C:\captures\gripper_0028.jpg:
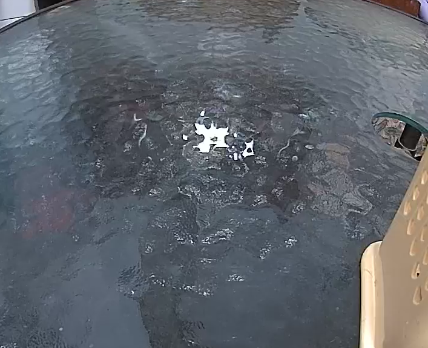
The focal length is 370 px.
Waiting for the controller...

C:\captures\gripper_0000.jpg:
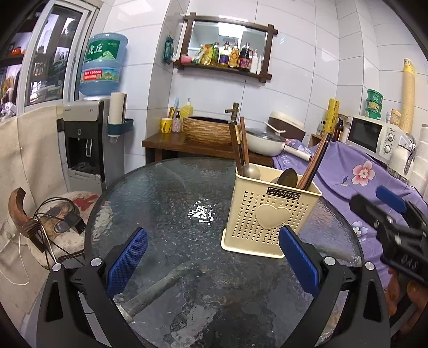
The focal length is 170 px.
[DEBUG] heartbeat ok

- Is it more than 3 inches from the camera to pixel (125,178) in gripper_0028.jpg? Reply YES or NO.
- YES
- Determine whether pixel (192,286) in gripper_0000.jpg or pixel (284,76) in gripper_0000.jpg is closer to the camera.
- Pixel (192,286) in gripper_0000.jpg
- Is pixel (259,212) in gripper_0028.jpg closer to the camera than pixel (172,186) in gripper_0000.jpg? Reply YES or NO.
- YES
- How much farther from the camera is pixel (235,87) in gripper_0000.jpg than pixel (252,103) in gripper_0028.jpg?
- 36.5 inches
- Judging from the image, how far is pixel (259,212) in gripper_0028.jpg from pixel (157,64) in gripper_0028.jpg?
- 5.9 inches
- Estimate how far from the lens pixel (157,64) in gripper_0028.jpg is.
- 10.2 inches
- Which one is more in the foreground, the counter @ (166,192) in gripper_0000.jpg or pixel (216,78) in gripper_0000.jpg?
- The counter @ (166,192) in gripper_0000.jpg
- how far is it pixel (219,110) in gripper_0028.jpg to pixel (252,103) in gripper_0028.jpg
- 0.9 inches
